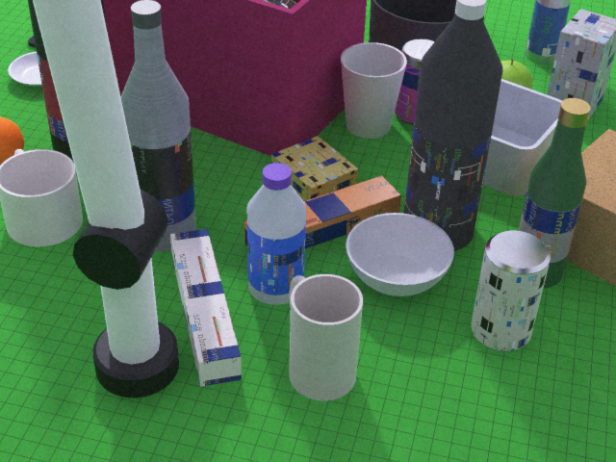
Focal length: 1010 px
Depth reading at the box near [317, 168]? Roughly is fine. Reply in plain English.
The distance from the camera to the box near [317, 168] is 128 centimeters.
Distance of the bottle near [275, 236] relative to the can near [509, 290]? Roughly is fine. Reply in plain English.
Measured in 3D, the distance from the can near [509, 290] to the bottle near [275, 236] is 25 centimeters.
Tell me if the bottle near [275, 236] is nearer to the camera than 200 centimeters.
Yes
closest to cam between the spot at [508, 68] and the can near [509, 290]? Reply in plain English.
Comparing the spot at [508, 68] and the can near [509, 290], the smaller distance from the camera belongs to the can near [509, 290].
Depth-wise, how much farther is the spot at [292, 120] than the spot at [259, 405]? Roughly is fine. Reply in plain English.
The camera's distance to the spot at [292, 120] is greater than its distance to the spot at [259, 405] by 27 centimeters.
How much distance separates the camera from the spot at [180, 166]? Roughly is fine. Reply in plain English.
The spot at [180, 166] lies at roughly 113 centimeters from the camera.
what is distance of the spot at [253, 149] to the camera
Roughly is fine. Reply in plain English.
The spot at [253, 149] sits 136 centimeters from the camera.
